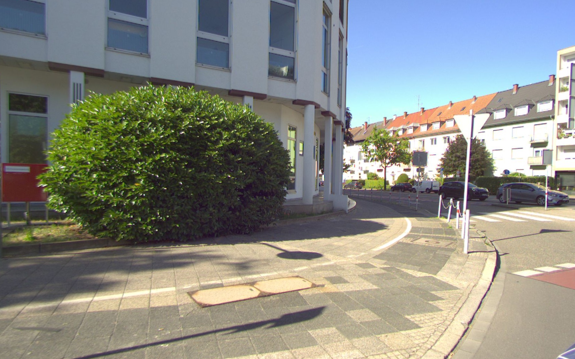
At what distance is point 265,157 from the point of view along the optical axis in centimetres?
829

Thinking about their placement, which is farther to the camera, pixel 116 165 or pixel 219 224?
pixel 219 224

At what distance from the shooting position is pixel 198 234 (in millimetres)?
7146

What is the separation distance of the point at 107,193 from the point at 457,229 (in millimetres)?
9097

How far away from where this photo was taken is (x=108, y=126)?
253 inches

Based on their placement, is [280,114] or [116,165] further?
[280,114]

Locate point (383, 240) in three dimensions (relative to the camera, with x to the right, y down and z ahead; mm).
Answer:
(2189, 1347, 7911)

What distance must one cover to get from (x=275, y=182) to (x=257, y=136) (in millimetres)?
1149

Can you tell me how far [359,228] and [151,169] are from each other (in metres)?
6.03

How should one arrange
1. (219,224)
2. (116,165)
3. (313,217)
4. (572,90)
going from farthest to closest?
(572,90) → (313,217) → (219,224) → (116,165)

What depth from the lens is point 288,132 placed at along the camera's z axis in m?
14.4

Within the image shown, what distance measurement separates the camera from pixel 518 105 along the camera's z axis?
166 feet

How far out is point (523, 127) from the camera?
49.4 m

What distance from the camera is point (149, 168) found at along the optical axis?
6.47 metres

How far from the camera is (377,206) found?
1857 centimetres

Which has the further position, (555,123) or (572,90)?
(555,123)

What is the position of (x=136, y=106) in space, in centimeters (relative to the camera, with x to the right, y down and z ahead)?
(-310, -144, 716)

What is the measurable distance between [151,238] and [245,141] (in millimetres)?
2699

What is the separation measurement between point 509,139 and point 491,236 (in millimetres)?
49952

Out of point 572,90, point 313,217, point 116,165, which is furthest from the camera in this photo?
point 572,90

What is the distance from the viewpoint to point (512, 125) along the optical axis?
50760mm

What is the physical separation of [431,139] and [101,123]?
67.2 m

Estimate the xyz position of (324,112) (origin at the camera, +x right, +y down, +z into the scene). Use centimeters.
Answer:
(150, -265, 1424)
